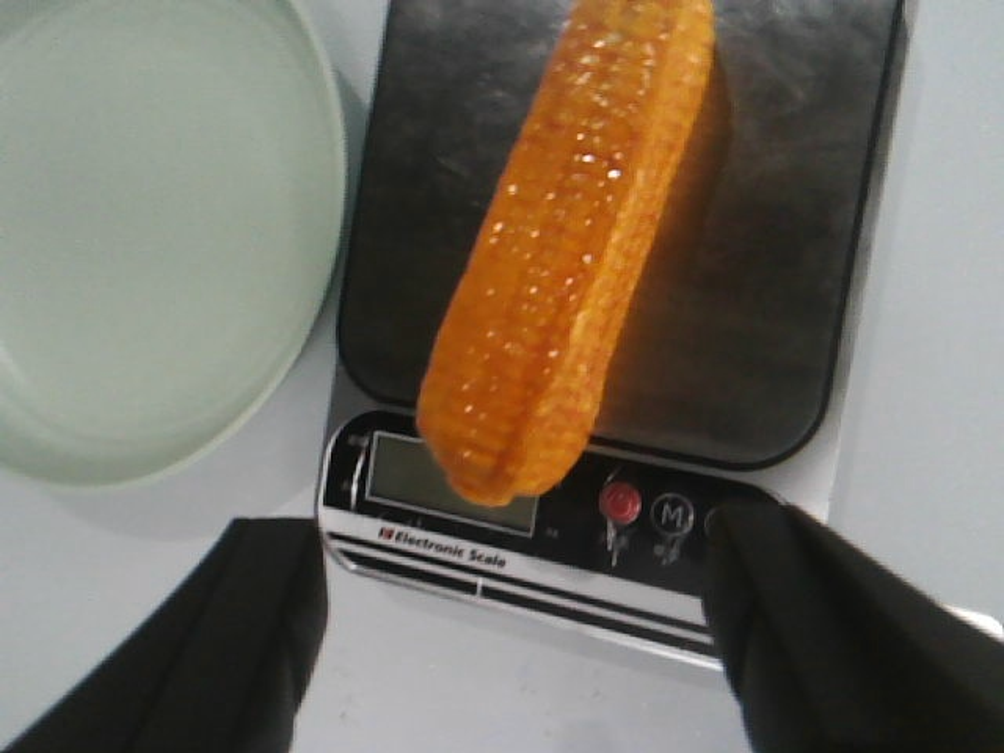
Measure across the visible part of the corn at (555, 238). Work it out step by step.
Actual size: about 3.9 cm
Endpoints: (486, 213), (641, 269)
Size in the image = sqrt((641 - 486)^2 + (269 - 213)^2) = 165 px
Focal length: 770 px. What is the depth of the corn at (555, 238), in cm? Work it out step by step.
Depth = focal length * actual size / size in the image = 770 * 3.9 / 165 = 18.2 cm
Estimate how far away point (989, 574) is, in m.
0.214
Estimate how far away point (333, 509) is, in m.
0.244
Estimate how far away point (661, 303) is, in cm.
20.3
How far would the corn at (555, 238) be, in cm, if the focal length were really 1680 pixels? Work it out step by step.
Depth = focal length * actual size / size in the image = 1680 * 3.9 / 165 = 39.7 cm
